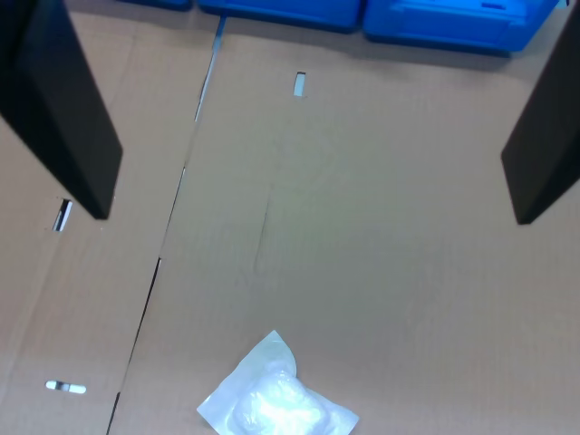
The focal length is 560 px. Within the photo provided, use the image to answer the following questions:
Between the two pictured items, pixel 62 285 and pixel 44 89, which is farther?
pixel 62 285

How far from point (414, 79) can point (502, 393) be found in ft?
0.922

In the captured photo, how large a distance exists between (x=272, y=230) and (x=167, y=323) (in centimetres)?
10.6

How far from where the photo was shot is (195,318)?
1.328 ft

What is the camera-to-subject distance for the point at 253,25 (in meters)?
0.537

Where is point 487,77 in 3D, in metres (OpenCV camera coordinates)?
(0.180, -0.128, 0.521)

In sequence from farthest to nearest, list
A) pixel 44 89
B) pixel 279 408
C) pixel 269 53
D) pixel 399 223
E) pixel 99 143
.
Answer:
pixel 269 53, pixel 399 223, pixel 279 408, pixel 99 143, pixel 44 89

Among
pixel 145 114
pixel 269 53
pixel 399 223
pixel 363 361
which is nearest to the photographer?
pixel 363 361

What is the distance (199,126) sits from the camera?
18.95 inches

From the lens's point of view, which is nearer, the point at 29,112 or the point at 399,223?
the point at 29,112

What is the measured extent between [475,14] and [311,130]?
0.170 m

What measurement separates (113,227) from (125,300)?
0.061 m

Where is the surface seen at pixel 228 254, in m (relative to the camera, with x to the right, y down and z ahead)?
(-0.049, 0.029, 0.429)

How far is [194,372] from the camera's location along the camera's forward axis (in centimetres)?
38.8

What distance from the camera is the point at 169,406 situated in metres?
0.377

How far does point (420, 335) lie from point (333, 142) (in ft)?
0.579

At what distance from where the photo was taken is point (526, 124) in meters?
0.110

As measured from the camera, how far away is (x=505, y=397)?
39.0 cm

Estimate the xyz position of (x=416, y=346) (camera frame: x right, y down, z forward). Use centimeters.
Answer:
(8.9, 9.4, 40.3)

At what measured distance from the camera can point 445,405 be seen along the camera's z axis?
0.386m

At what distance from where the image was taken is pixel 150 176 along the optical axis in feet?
1.497

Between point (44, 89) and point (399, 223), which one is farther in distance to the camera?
point (399, 223)

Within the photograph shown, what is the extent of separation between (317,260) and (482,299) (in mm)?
126
